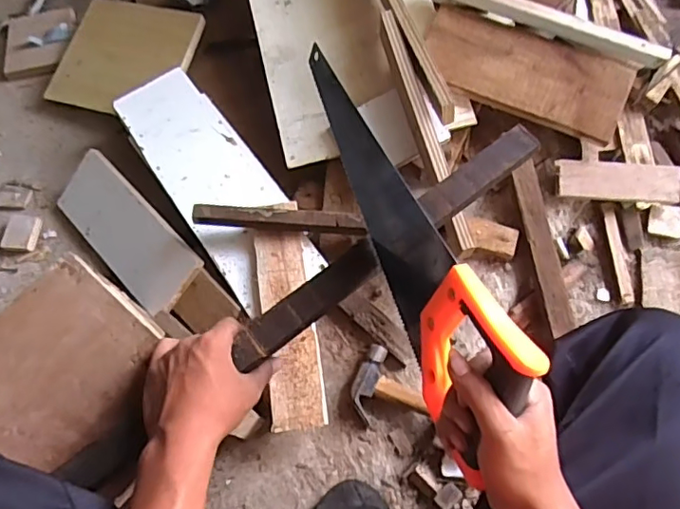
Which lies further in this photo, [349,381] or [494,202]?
[494,202]

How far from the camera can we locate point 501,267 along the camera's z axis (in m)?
0.757

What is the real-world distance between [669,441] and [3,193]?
89.9 cm

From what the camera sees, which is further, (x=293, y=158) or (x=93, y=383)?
(x=293, y=158)

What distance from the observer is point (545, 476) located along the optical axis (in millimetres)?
372

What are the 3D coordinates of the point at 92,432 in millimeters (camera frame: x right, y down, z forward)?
(-217, 157, 492)

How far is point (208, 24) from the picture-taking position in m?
0.921

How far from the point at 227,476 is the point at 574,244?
550 mm

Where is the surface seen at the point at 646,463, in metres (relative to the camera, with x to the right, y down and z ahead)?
(0.230, 0.157, 0.420)

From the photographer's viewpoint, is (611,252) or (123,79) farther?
(123,79)

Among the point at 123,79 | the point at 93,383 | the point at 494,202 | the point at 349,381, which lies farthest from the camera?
the point at 123,79

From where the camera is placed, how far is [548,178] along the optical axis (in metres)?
0.794

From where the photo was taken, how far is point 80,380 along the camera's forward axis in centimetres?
51.6

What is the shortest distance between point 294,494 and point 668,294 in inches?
21.66

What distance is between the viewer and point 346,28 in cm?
81.8

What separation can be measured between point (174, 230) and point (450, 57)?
45.1cm

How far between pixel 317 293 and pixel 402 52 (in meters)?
0.393

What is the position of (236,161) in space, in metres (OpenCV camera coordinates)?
(-0.146, -0.130, 0.786)

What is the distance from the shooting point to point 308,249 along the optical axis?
28.78 inches

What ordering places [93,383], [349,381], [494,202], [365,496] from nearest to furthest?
[93,383] → [365,496] → [349,381] → [494,202]

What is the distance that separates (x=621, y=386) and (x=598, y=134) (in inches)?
16.20

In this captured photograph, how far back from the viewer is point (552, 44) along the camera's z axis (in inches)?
31.62

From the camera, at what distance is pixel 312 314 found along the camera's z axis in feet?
1.643
